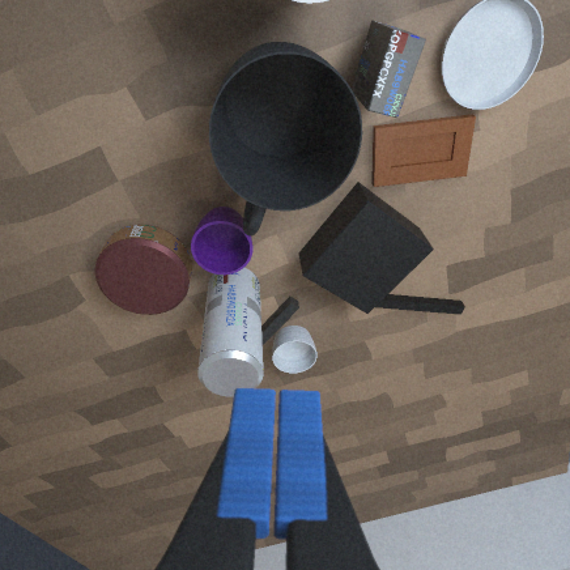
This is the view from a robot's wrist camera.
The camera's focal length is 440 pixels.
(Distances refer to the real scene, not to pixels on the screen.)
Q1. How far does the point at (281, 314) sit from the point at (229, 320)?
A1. 4.3 in

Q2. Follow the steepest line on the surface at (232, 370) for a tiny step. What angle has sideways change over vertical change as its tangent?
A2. 90°

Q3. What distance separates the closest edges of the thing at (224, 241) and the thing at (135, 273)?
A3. 0.7 in

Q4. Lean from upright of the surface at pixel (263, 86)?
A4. 90°

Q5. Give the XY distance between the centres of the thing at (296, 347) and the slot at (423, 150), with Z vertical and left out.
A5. 9.6 in

